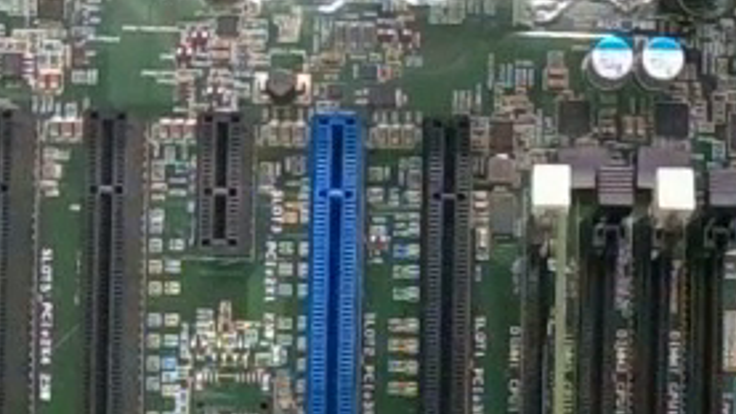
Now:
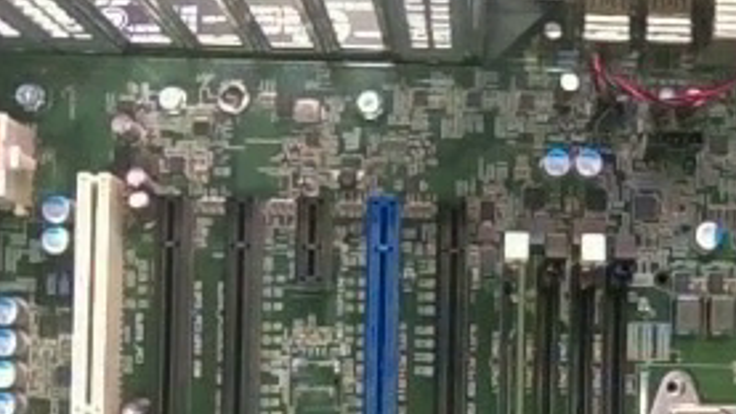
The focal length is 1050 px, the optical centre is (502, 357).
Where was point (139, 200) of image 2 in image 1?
out of view
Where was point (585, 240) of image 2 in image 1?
[662, 177]
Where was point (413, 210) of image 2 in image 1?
[384, 137]
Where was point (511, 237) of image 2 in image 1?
[543, 174]
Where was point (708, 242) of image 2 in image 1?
out of view
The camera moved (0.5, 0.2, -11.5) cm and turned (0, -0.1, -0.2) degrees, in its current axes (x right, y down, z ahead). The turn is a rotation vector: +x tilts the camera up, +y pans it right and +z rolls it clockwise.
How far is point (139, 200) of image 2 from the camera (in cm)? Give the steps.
Same point in image 1: out of view, so can't triangulate
Depth: about 30.0 cm
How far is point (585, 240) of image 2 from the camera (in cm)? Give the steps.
Same point in image 1: (662, 177)
Lens distortion: small
Corrected for the turn = (662, 177) rotated by (0, 0.1, 0.2) degrees = (665, 178)
Disparity in x = 665 - 585 = 80 px
Pixels from centre = 665 - 502 = 163 px
Depth = (focal length * move right - pixels from centre * move ahead) / disparity = (1050 * 0.5 - 163 * (-11.5)) / 80 = (525 - (-1874.5)) / 80 = 2399.5 / 80 = 30.0 cm
